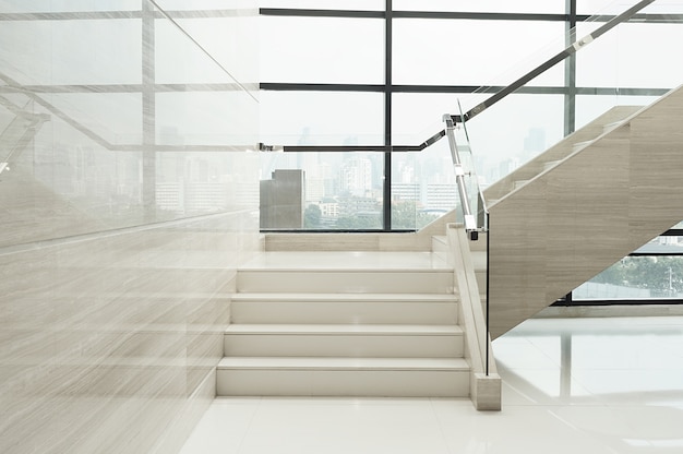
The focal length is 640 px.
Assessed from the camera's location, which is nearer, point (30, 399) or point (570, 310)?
point (30, 399)

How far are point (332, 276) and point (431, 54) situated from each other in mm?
3515

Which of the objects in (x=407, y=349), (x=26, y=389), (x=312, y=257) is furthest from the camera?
(x=312, y=257)

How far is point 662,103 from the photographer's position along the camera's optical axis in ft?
15.2

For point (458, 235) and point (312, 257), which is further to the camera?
point (312, 257)

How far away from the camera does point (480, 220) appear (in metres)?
4.18

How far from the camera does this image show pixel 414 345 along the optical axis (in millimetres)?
4344

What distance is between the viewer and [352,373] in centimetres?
410

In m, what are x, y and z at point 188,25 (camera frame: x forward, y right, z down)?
(3.48, -0.83, -1.09)

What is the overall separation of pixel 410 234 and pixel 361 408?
10.8 ft

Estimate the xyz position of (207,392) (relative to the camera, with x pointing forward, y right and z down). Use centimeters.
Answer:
(387, -80, 99)

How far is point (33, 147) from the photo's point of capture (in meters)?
1.72

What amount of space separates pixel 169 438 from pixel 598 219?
10.9 feet

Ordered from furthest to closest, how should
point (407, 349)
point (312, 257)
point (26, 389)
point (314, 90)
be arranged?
point (314, 90), point (312, 257), point (407, 349), point (26, 389)

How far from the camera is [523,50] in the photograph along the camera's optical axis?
7438 millimetres

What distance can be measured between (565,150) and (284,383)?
267 cm

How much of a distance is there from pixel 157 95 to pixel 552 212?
9.93ft

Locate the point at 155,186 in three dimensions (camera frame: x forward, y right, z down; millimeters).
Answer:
(2885, -833, -183)

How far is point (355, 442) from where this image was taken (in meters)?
3.32

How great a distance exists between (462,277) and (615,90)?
5.95 ft

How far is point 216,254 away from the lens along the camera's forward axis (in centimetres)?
427

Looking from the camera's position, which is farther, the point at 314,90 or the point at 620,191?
the point at 314,90

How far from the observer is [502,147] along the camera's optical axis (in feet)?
17.1
